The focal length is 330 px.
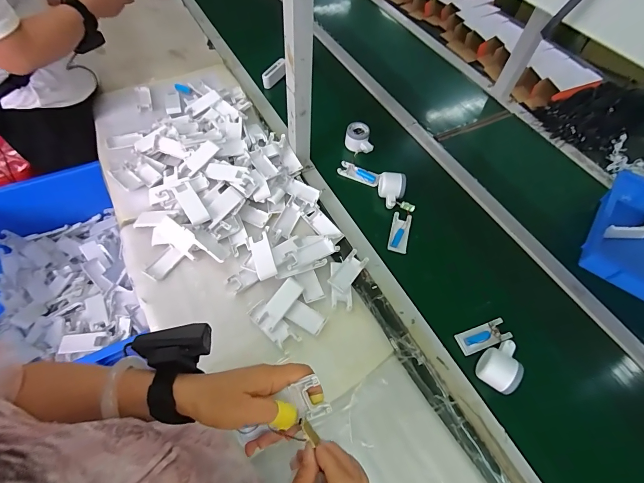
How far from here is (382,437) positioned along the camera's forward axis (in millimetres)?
522

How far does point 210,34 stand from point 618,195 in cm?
127.7

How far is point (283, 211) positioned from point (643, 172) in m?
0.922

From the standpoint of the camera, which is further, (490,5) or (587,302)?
(490,5)

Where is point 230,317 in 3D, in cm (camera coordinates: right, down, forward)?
(-16.5, 13.6, 60.2)

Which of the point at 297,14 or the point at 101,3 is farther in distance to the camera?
the point at 101,3

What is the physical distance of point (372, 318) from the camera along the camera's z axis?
0.615m

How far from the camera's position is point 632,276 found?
2.207ft

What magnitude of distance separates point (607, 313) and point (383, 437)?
51.9 centimetres

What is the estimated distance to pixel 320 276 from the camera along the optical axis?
647mm

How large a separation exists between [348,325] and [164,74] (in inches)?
37.32

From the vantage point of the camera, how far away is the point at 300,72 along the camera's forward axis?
25.19 inches

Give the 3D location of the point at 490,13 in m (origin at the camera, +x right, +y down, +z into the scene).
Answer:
(0.619, -0.836, 1.228)

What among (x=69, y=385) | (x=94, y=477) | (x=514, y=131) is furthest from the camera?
(x=514, y=131)

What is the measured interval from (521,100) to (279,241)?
916 millimetres

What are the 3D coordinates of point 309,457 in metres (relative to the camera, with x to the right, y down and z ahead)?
(-0.011, 0.194, 0.302)

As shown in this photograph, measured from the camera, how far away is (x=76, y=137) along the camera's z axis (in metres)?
0.998

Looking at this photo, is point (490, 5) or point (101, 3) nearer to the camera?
point (101, 3)

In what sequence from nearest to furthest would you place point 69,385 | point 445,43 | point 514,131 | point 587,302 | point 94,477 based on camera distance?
point 94,477
point 69,385
point 587,302
point 514,131
point 445,43

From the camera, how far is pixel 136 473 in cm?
24.0

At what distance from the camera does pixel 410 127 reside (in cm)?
94.0

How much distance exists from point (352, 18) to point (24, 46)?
1.184 m

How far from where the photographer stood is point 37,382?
316 mm
